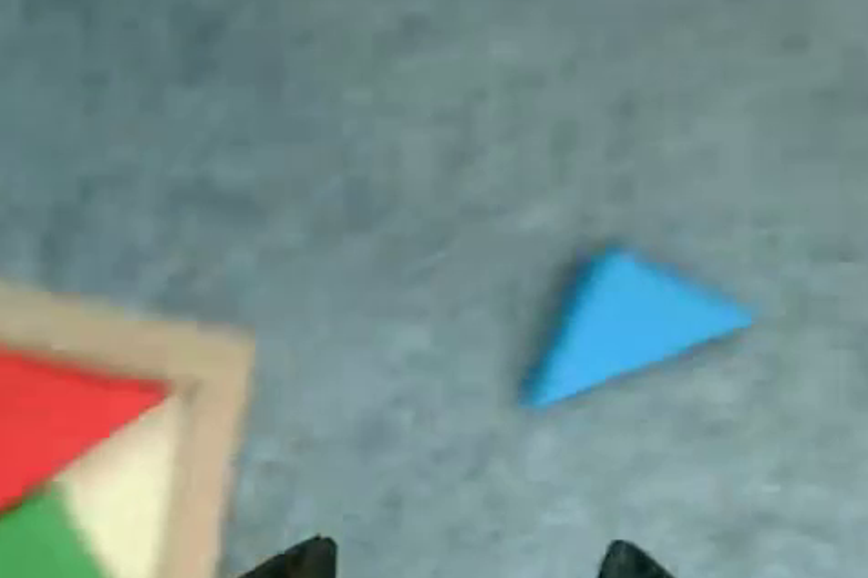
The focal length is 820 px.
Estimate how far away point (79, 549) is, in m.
0.171
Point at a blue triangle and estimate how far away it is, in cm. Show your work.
Location: (633, 316)
Opposite edges: (598, 257), (641, 367)
Apparent span = √((641 - 598)² + (367 - 257)²) = 118 px
Actual span ≈ 2.4 cm
Depth = focal length · actual span / apparent span = 820 · 2.4 / 118 = 16.7 cm
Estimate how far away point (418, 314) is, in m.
0.169
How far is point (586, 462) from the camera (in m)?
0.175
